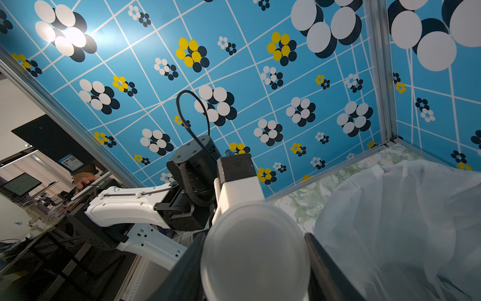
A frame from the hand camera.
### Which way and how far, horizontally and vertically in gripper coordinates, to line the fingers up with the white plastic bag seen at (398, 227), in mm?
right by 268 and down by 171

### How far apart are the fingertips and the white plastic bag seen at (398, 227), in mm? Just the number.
352

